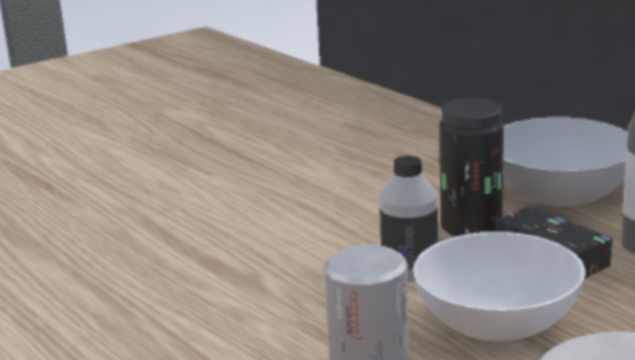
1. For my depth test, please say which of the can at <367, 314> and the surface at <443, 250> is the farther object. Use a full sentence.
In terms of distance to the camera, between the can at <367, 314> and the surface at <443, 250> the larger belongs to the surface at <443, 250>.
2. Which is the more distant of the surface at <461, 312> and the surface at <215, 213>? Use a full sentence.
Between the surface at <461, 312> and the surface at <215, 213>, the greater distance from the camera belongs to the surface at <215, 213>.
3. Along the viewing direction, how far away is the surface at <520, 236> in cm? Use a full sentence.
The distance from the camera to the surface at <520, 236> is 118.2 centimetres.
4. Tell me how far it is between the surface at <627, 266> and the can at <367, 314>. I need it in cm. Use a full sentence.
A straight line from the surface at <627, 266> to the can at <367, 314> would be 36.6 centimetres long.
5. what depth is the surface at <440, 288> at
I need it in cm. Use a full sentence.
The distance from the camera to the surface at <440, 288> is 116.3 centimetres.
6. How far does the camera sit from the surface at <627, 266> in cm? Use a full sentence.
Measured from the camera, the surface at <627, 266> is 123.3 centimetres away.
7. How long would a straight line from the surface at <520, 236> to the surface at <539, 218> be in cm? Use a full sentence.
The surface at <539, 218> lies at a distance from the surface at <520, 236> of about 10.2 centimetres.
